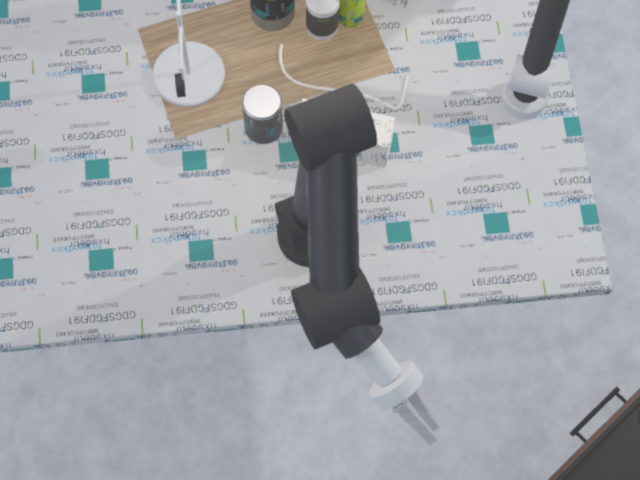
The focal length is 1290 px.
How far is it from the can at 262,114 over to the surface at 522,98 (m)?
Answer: 0.50
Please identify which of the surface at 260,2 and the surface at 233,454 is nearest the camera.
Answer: surface at 260,2
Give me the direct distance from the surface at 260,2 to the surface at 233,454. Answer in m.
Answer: 1.11
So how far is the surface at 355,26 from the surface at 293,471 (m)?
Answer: 1.07
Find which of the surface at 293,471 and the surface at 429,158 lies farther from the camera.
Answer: surface at 293,471
